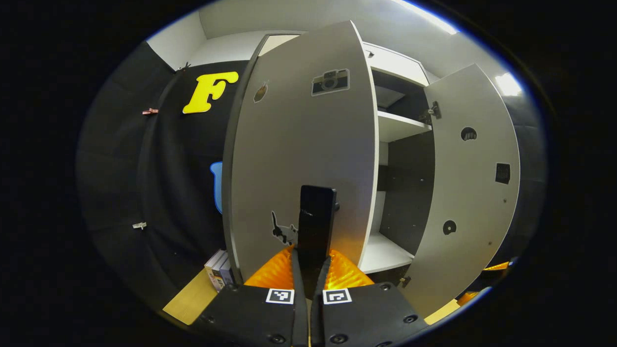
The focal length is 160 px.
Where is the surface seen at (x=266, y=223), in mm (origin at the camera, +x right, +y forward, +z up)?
(-44, 154, -60)

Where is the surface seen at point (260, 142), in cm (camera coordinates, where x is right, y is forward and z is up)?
(-5.2, 16.1, 3.8)

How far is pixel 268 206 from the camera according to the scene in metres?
0.154

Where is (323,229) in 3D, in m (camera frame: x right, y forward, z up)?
(0.011, 0.113, -0.048)

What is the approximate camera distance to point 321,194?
111mm

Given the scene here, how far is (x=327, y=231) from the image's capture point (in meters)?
0.113

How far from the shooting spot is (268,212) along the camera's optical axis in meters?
0.154

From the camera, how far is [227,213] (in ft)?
0.551

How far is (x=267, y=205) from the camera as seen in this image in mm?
154

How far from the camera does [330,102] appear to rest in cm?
13.2

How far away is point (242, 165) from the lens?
0.548 ft

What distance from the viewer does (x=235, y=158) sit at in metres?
0.169
